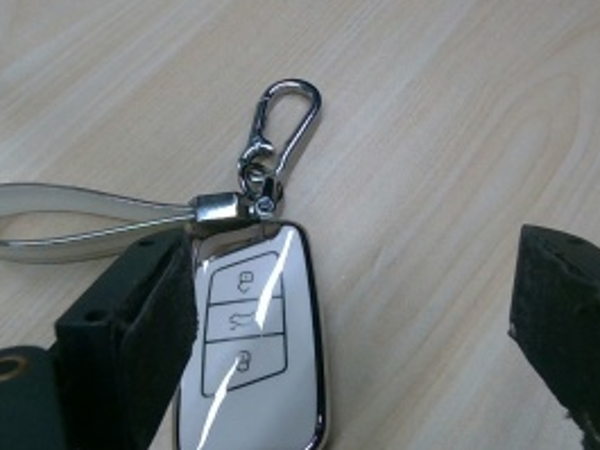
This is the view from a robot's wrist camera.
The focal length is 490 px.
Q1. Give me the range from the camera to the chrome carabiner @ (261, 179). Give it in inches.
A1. 6.2 in.

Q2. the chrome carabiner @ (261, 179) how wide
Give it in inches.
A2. 0.6 in.

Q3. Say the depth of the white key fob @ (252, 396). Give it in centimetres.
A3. 12.4 cm.

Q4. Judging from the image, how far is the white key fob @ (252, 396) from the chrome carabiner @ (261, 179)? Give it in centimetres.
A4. 6.7 cm.

